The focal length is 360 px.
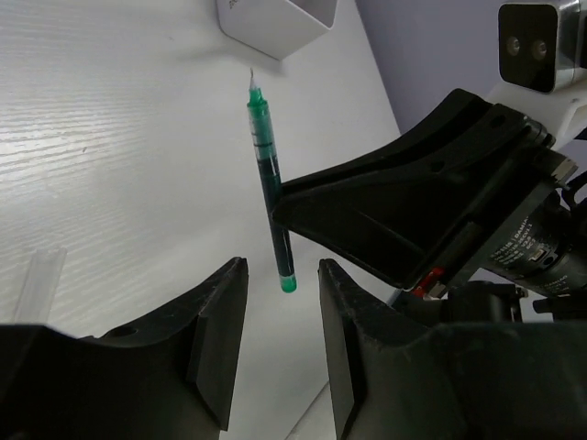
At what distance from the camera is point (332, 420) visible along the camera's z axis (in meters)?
0.349

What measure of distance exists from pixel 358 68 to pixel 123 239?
0.472m

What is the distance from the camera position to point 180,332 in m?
0.073

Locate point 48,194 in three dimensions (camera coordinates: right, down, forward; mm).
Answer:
(-145, -18, 207)

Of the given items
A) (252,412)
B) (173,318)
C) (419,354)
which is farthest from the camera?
(252,412)

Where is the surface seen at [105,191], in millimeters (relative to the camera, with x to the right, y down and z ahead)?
(-124, -22, 233)

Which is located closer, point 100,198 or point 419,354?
point 419,354

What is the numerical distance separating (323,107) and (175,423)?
0.439 m

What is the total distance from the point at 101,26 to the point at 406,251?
0.852 feet

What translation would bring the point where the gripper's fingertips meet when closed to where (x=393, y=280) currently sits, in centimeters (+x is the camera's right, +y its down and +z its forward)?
(5.7, 1.3, 4.0)

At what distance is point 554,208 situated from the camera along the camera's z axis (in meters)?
0.195

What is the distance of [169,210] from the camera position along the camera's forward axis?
265 millimetres

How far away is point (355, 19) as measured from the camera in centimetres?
60.3

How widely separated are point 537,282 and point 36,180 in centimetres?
30.6

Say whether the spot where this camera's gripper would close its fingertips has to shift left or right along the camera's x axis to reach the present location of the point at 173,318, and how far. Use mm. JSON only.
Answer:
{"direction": "left", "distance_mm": 23}

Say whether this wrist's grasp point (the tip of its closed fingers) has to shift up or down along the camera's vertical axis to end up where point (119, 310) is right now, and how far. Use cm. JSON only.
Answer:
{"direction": "down", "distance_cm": 3.7}

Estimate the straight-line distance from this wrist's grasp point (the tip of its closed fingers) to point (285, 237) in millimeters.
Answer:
43

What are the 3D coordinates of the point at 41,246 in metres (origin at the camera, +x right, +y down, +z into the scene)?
(-0.143, 0.012, 0.200)

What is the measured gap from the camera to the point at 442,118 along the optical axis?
185 mm

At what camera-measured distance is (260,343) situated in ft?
1.000

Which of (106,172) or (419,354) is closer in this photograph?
(419,354)

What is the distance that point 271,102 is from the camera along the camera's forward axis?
15.04 inches

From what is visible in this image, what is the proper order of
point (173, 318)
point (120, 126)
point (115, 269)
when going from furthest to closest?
point (120, 126), point (115, 269), point (173, 318)

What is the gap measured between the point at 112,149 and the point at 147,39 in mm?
103

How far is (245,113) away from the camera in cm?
34.8

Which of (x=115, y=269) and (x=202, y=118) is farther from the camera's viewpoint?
(x=202, y=118)

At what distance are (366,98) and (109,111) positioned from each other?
421 millimetres
